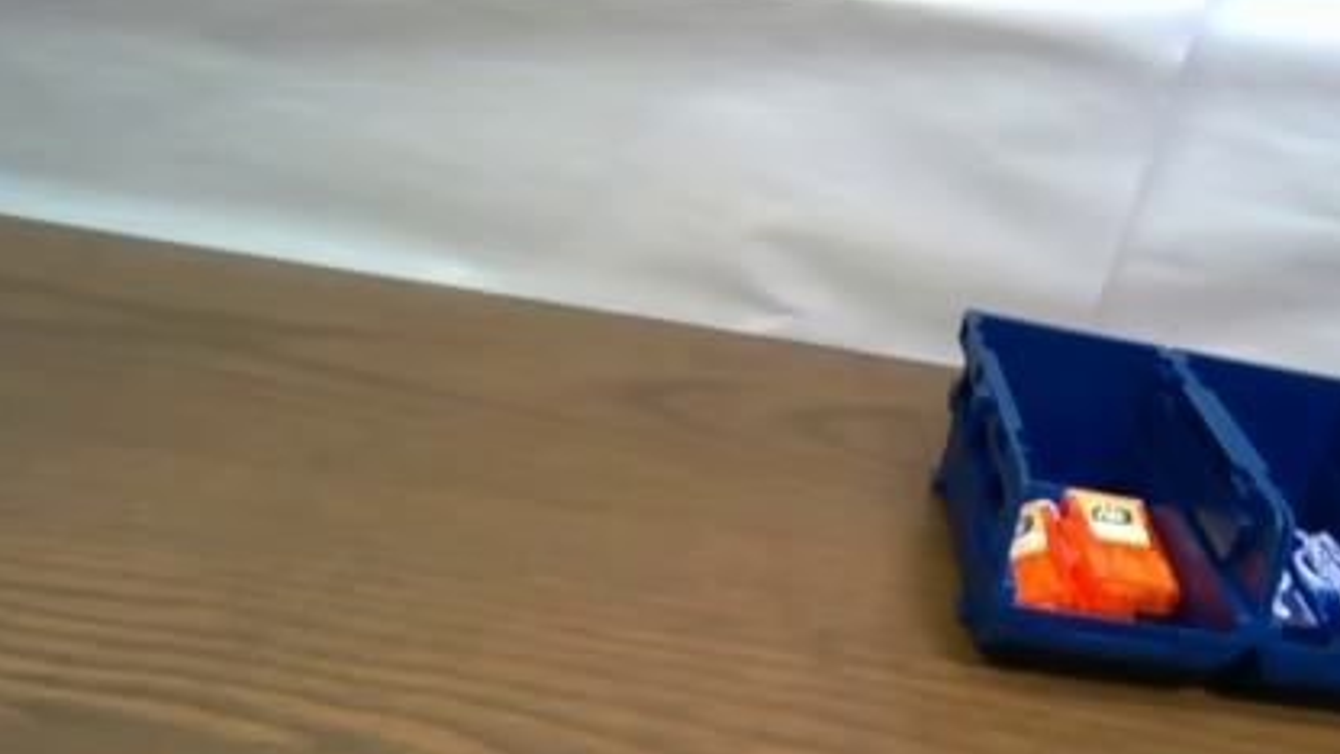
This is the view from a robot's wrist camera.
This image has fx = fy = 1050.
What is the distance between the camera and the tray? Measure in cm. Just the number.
50
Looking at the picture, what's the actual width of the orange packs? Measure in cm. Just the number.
4
